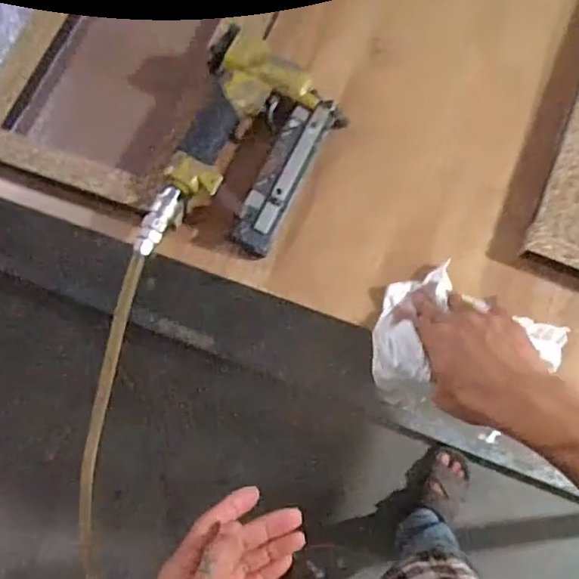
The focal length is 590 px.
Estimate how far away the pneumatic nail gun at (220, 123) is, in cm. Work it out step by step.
Opposite edges: (264, 40), (135, 252)
Actual size ≈ 23.3 cm
Size in the image = √((264 − 135)² + (252 − 40)²) = 248 px
Distance from the camera = focal length × actual size ÷ size in the image = 590 × 23.3 ÷ 248 = 55.4 cm
